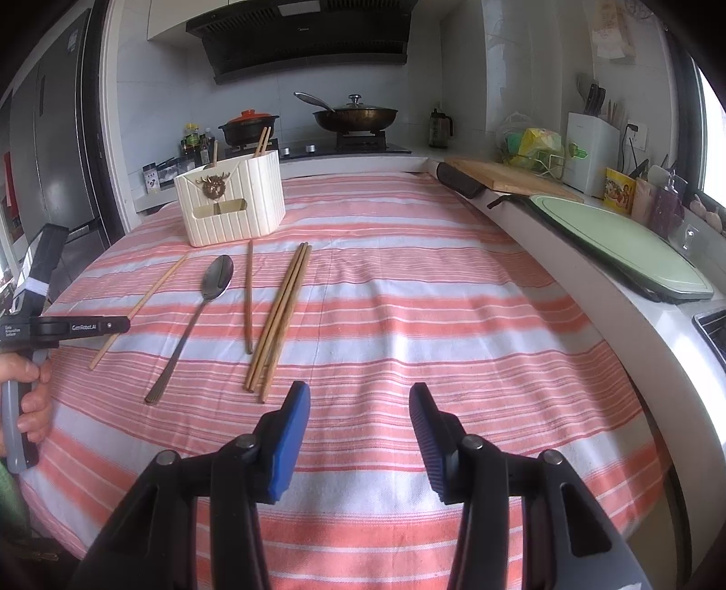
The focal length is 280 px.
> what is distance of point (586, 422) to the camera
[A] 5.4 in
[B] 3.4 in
[A]
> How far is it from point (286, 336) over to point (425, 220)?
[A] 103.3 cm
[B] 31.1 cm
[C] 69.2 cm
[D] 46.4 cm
[B]
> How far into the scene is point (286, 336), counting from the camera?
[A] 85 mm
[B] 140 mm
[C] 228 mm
[C]
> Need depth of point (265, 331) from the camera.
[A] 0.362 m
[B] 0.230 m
[B]
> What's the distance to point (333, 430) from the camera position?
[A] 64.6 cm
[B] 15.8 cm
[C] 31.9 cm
[B]
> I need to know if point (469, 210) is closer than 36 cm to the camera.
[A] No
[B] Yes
[A]
